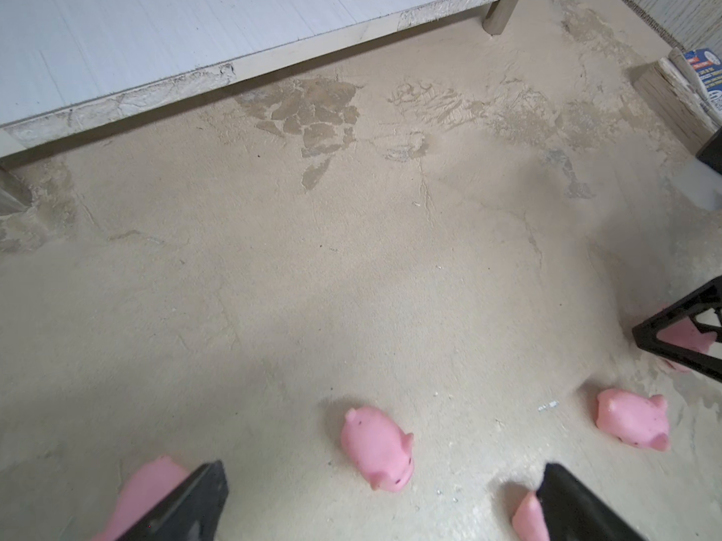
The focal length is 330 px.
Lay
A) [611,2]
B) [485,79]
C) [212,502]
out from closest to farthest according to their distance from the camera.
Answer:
[212,502]
[485,79]
[611,2]

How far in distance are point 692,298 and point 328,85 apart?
31.2 centimetres

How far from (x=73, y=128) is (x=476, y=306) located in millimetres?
269

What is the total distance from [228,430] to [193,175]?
0.167 meters

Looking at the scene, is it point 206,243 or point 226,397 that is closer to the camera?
point 226,397

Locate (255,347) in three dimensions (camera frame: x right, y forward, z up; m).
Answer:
(-0.066, 0.217, -0.045)

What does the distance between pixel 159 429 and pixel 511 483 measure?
0.210m

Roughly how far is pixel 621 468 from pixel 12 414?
1.195 ft

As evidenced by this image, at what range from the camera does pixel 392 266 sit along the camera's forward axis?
0.249 meters

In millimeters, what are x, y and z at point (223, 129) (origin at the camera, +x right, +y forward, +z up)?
(-108, 270, 105)

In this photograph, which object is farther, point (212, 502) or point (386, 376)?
point (386, 376)

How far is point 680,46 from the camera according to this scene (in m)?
0.448

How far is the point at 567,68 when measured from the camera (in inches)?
14.35

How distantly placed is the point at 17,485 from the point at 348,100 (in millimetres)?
314

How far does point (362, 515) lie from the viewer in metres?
0.193

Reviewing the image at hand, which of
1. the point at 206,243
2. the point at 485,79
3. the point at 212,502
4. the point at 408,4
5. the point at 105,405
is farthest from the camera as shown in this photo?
the point at 485,79

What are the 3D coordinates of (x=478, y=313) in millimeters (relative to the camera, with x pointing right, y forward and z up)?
(88, 245, -30)

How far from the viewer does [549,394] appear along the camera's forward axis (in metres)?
0.231

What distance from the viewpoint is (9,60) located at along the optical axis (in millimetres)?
188

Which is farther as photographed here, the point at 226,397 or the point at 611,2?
the point at 611,2

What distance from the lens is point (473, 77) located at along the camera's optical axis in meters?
0.335

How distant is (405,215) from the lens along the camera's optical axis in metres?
0.266

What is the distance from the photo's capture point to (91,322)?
210 millimetres
